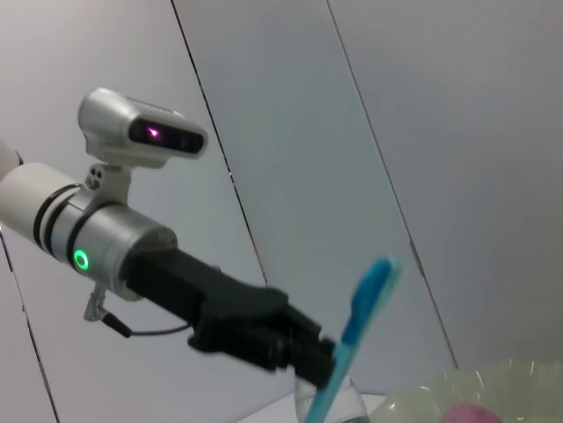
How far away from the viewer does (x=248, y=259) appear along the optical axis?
101.7cm

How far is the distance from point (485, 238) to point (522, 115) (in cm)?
14.1

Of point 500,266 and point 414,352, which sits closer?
point 500,266

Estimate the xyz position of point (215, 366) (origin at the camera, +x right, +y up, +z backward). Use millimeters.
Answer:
(-128, -270, -942)

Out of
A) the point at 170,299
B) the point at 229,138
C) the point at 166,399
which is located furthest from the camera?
the point at 229,138

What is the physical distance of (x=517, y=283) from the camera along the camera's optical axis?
0.575 metres

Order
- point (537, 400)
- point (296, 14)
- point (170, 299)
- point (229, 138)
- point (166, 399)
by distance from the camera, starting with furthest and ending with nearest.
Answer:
point (229, 138), point (166, 399), point (296, 14), point (537, 400), point (170, 299)

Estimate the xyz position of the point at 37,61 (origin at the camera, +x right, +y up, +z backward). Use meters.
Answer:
(-0.422, 0.255, -0.907)

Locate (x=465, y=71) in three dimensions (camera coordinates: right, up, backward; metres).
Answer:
(0.186, 0.147, -0.560)

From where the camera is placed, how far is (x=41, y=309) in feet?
2.735

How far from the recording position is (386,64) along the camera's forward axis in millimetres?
644

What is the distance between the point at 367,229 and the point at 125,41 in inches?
23.04

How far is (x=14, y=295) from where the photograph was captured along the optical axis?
81.8cm

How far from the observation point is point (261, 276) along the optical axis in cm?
102.2

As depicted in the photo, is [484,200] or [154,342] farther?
[154,342]

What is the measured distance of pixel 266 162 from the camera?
920 millimetres

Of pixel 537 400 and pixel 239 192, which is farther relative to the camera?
pixel 239 192

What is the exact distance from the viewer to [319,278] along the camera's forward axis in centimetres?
87.7

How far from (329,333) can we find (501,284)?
0.365m

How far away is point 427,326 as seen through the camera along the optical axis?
700 millimetres

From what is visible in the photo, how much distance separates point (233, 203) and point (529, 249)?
23.34 inches

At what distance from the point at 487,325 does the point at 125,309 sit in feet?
1.872

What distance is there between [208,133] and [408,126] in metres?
0.493
